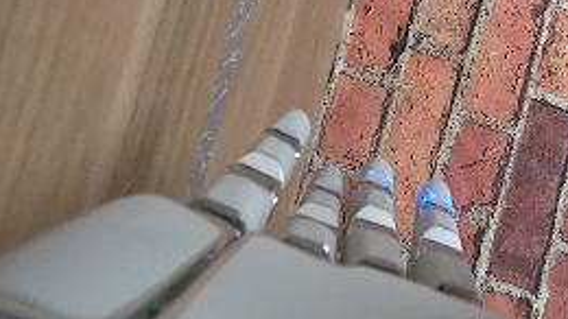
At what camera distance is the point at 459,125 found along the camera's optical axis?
489 mm

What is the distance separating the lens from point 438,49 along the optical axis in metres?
0.497

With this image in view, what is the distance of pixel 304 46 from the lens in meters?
0.408

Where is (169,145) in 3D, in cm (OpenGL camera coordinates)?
(-4.7, 0.6, -24.1)

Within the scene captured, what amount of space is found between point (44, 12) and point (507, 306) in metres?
0.466

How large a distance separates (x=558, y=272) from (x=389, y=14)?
313mm

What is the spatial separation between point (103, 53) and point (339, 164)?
0.357 metres

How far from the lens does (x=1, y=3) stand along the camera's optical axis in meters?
0.143

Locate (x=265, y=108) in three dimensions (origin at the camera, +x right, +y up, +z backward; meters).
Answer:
(-0.009, 0.033, -0.357)

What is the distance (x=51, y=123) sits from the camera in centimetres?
17.0

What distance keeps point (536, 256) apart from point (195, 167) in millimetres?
370

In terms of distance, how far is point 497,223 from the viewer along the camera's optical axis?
47.4 centimetres

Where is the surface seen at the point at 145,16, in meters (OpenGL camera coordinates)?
(-0.047, 0.048, -0.198)

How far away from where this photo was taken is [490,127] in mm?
481

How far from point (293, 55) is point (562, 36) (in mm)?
301

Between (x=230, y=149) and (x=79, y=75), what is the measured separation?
0.143 metres

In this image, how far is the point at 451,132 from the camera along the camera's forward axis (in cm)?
49.1

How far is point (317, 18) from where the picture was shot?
421 mm
